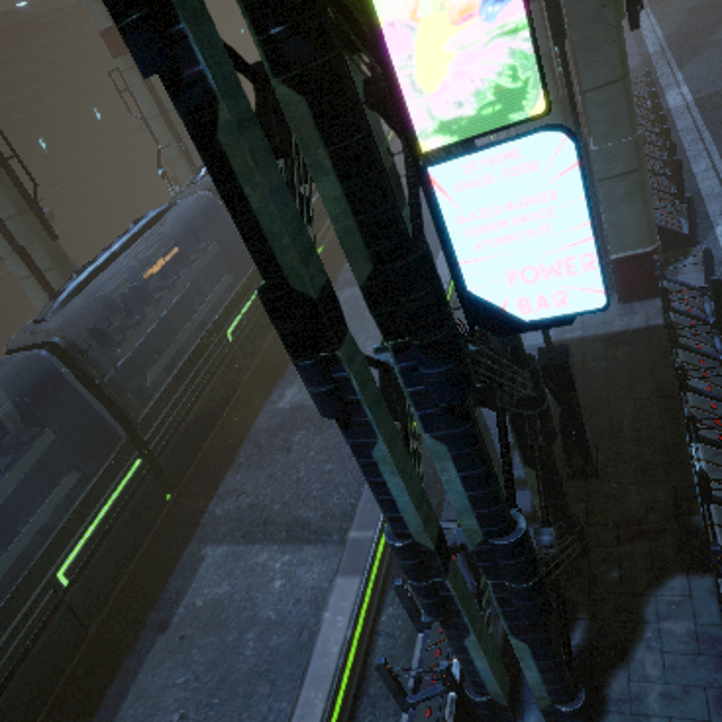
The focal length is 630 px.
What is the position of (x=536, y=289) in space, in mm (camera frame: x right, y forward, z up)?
(1187, 4470, 483)

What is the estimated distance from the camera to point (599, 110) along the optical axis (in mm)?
12502

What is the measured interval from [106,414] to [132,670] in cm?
536

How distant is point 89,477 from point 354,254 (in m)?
11.1

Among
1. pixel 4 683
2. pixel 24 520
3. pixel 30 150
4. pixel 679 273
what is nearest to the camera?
pixel 4 683

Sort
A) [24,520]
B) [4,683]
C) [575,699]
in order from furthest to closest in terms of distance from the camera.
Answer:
1. [24,520]
2. [4,683]
3. [575,699]

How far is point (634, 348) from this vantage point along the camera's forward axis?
1335cm

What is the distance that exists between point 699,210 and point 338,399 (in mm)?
14862

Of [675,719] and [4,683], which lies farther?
[4,683]

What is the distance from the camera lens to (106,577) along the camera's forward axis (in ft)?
42.0

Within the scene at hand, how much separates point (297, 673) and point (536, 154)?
33.3ft

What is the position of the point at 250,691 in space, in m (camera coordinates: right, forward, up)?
(-2.04, 11.09, -6.01)

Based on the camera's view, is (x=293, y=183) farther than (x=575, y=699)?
No

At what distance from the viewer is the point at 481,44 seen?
3.64 meters

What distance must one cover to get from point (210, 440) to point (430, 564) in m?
12.8

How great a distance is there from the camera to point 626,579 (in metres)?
9.30

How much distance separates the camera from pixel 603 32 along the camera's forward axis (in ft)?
38.5

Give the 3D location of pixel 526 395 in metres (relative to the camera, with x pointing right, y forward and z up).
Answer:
(2.02, 8.00, -0.44)

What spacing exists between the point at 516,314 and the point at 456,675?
566 cm

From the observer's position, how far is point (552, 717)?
25.4ft

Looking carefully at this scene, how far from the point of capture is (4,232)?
18010 mm

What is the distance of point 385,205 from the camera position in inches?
169

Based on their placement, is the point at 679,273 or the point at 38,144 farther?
the point at 38,144
